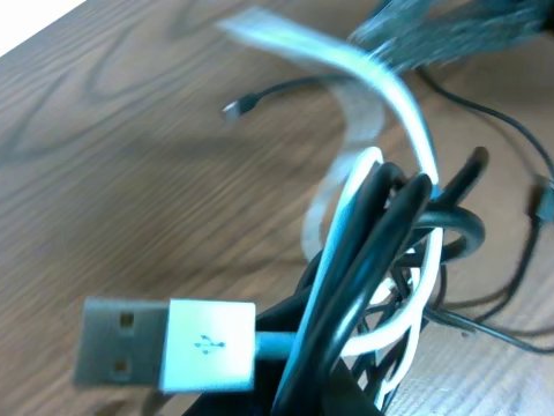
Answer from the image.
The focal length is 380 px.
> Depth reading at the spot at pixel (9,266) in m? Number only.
0.300
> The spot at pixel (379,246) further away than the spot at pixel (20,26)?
no
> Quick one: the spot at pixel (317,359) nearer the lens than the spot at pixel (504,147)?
yes
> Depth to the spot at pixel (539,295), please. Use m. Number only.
0.282
